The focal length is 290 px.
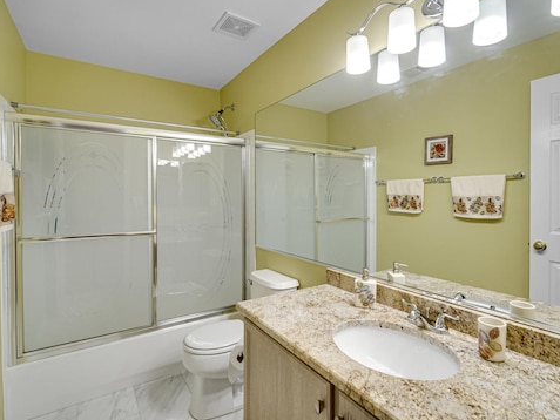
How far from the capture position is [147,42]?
84.7 inches

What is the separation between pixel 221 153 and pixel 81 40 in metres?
1.25

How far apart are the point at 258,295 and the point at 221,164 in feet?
3.88

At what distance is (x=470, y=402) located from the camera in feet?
2.12

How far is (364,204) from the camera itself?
141cm

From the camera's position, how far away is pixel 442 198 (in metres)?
1.09

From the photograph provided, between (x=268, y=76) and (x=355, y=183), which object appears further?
(x=268, y=76)

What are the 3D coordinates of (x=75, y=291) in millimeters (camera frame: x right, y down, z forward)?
(-1426, 567, 2127)

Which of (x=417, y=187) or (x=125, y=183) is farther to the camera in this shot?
(x=125, y=183)

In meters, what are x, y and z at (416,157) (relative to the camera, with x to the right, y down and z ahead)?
(0.58, -0.22, 1.17)

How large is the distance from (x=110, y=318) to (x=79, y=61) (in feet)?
6.90

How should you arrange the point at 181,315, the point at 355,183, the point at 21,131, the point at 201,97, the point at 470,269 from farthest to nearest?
the point at 201,97, the point at 181,315, the point at 21,131, the point at 355,183, the point at 470,269

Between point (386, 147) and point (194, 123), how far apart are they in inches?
89.9

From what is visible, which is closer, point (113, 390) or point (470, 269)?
point (470, 269)

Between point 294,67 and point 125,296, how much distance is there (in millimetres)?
2099

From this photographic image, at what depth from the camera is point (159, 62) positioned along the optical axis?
2471 millimetres

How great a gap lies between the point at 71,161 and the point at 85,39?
0.90 metres

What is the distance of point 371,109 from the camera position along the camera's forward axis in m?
1.37

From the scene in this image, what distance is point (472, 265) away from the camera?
1.02 m

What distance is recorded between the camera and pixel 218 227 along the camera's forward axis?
8.58 feet

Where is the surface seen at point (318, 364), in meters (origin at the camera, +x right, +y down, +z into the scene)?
(0.12, 0.44, 0.83)

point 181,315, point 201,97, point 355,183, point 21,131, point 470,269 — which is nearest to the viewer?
point 470,269

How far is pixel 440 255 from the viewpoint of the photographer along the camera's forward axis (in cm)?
111
